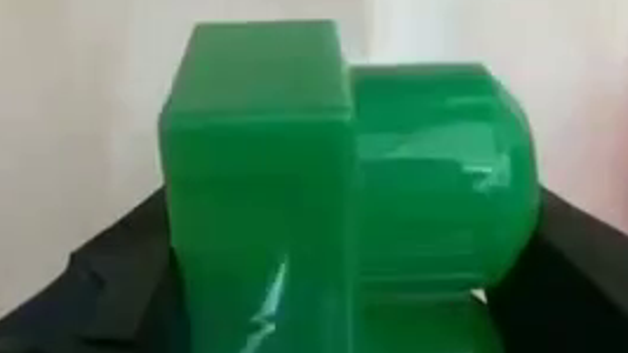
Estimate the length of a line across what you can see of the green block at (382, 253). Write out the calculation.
Actual size ≈ 3.8 cm
Opposite edges: (178, 256), (519, 252)
Size in pixels = √((519 − 178)² + (256 − 252)²) = 341 px
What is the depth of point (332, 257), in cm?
7.7
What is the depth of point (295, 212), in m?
0.08
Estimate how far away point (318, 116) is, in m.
0.07
